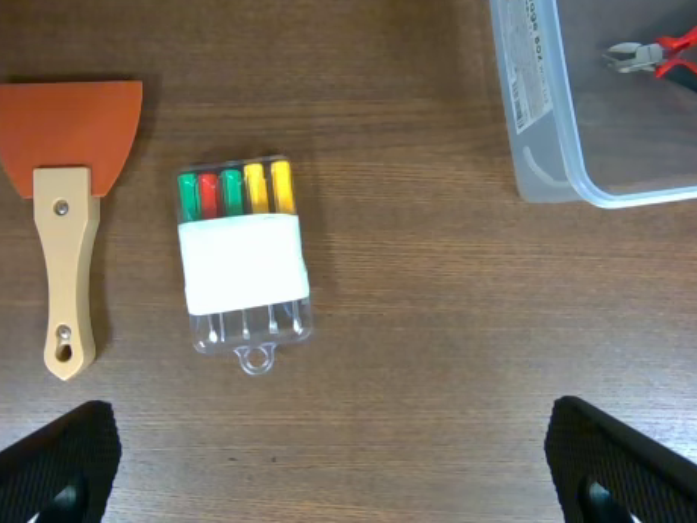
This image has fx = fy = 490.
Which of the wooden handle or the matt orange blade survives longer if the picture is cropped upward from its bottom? The matt orange blade.
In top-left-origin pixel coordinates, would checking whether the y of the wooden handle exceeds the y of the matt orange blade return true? Yes.
